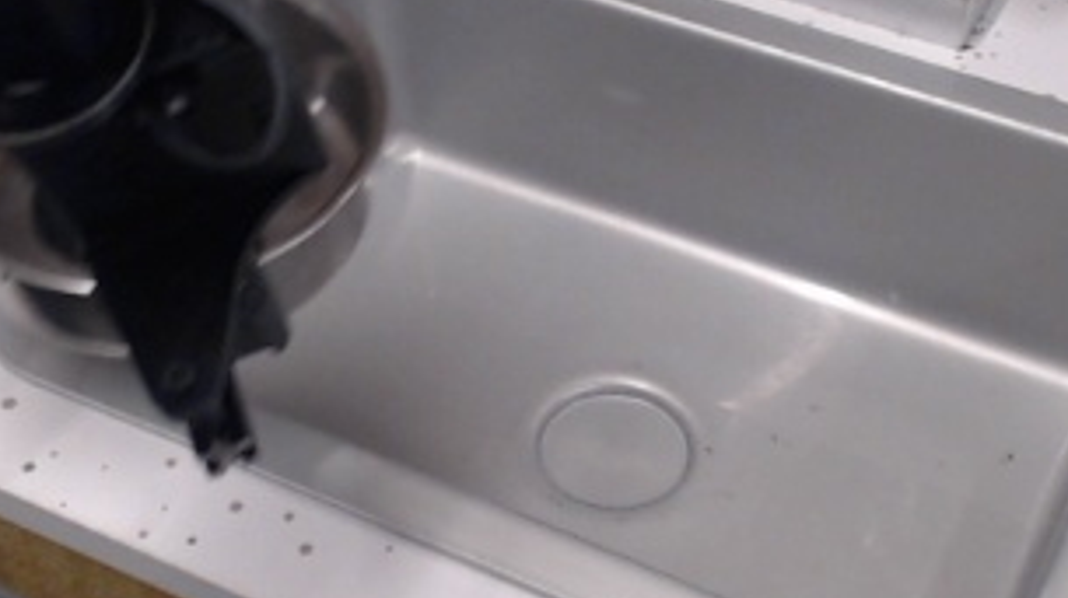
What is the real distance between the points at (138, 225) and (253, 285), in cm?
2.8
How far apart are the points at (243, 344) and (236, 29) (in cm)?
10.2
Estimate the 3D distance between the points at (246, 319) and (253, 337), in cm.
2.6
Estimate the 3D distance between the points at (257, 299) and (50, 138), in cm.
7.1
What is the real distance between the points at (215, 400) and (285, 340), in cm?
5.3
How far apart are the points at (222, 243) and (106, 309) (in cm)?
3.0
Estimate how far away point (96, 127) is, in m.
0.35
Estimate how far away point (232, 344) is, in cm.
42.7
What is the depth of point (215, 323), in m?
0.36
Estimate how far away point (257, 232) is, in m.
0.43
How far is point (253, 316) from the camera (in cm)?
40.2
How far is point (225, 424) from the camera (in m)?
0.38
